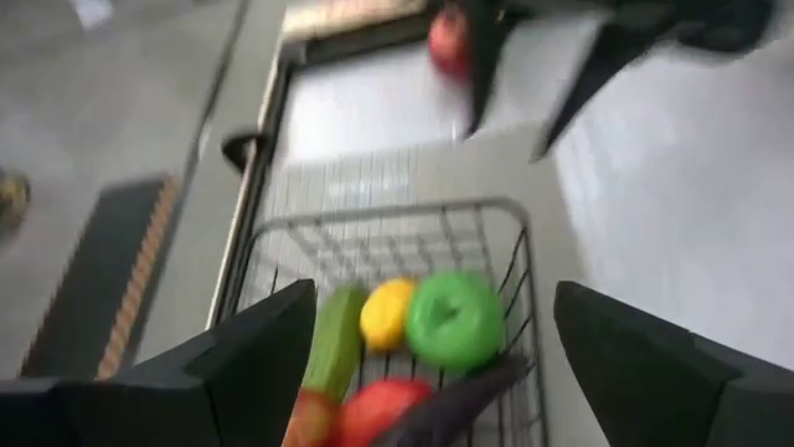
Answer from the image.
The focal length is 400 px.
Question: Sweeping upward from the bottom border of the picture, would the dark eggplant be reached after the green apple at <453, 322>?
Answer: no

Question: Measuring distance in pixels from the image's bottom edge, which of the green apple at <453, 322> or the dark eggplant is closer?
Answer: the dark eggplant

